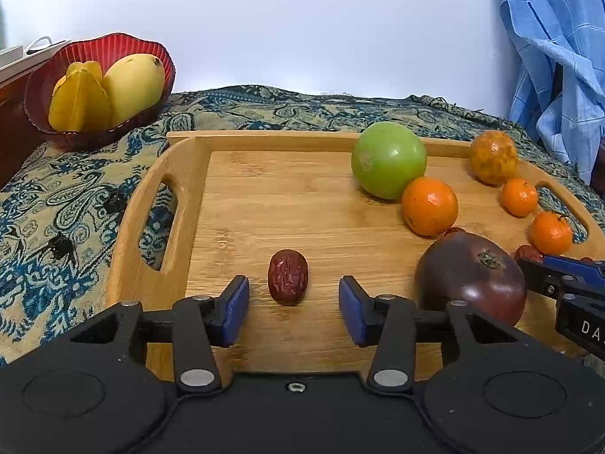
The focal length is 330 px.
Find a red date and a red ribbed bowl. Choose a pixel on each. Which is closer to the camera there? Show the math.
Red date: pixel (289, 266), depth ~ 17.4 cm
Red ribbed bowl: pixel (110, 48), depth ~ 41.6 cm
Comparison: 17.4 < 41.6
Closer to the camera: red date
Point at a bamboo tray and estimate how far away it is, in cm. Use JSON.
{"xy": [254, 194], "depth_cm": 25.3}
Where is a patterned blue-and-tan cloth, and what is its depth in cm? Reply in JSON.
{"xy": [26, 276], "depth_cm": 17.7}
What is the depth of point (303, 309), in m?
0.174
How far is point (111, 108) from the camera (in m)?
0.333
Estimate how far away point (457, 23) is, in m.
0.575
